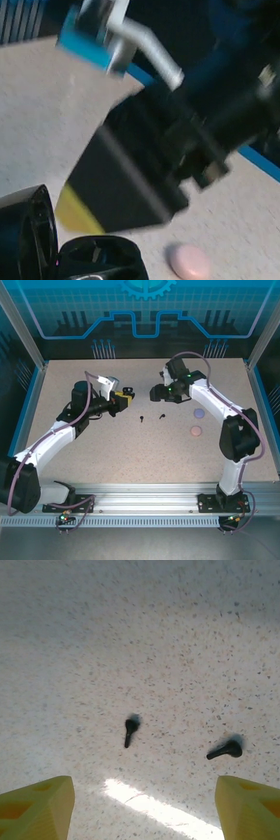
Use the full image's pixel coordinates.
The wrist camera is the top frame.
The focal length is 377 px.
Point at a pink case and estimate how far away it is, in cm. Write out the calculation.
Location: (188, 260)
Edges: (173, 247), (205, 278)
Size in pixels = √((205 − 173)² + (278 − 247)²) = 45 px
Physical size ≈ 4.9 cm
Distance from the camera = focal length × physical size / size in pixels = 377 × 4.9 / 45 = 41.1 cm
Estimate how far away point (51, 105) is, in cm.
58.8
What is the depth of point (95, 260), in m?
0.10
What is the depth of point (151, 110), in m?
0.19
